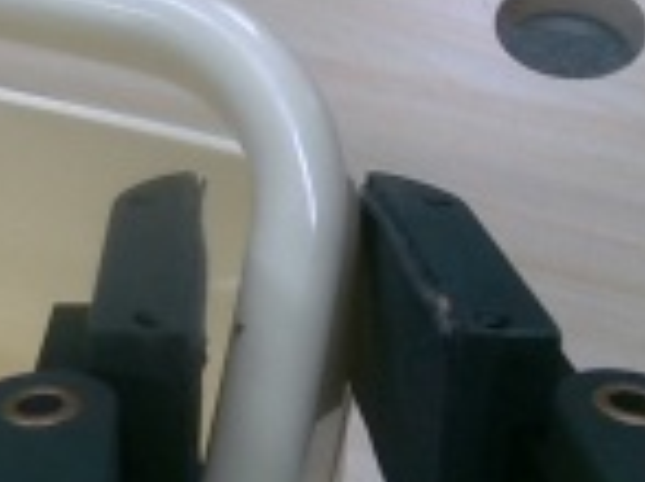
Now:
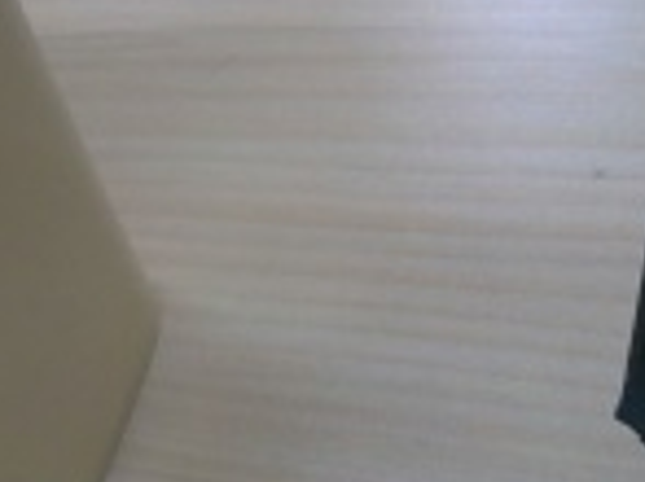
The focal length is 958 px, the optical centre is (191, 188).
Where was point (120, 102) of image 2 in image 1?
hidden
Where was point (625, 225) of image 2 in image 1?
out of view
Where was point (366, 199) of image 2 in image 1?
out of view
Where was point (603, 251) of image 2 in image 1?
out of view
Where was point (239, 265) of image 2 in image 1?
out of view
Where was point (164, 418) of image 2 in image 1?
out of view
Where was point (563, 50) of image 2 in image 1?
out of view
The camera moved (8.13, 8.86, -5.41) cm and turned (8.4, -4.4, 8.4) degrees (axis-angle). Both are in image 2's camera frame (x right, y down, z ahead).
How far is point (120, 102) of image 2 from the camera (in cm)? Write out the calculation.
In image 1: hidden, so can't triangulate
Depth by eye ≈ 33.6 cm
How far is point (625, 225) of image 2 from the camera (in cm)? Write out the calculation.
In image 1: out of view, so can't triangulate
Depth by eye ≈ 24.2 cm
